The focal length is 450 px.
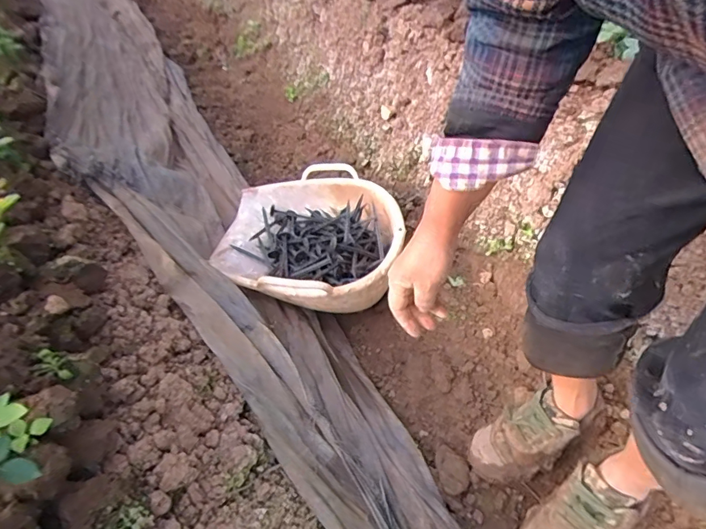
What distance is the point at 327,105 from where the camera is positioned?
1.55 meters

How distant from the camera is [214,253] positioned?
1002 millimetres

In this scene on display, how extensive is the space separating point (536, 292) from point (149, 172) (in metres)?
0.96

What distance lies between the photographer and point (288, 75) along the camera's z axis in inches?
70.46

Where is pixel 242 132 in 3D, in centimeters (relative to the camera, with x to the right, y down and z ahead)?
(-40.3, -48.2, 163.7)

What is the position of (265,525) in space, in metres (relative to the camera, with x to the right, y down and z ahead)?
(-0.116, 0.344, 0.591)

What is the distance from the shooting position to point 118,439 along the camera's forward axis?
550 mm

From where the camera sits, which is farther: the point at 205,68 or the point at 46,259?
the point at 205,68

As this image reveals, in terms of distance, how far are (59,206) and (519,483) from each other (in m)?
0.98

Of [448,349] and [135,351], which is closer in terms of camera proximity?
[135,351]

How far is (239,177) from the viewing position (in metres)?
1.37

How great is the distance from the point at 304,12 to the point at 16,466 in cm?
188.0

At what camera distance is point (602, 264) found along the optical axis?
47.5cm

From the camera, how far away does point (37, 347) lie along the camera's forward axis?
1.841 ft

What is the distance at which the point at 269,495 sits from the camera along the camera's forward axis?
626mm

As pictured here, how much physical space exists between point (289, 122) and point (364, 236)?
31.26 inches

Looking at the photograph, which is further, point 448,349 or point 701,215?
point 448,349

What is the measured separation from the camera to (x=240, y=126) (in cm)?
167.7

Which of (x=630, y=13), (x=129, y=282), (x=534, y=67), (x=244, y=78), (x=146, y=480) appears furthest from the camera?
(x=244, y=78)

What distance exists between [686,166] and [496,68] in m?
0.21

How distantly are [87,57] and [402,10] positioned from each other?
1134 mm

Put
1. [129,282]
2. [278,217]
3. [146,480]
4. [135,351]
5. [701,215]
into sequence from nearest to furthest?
[701,215]
[146,480]
[135,351]
[129,282]
[278,217]

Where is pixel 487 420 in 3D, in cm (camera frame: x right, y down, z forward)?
(25.1, 29.1, 83.8)
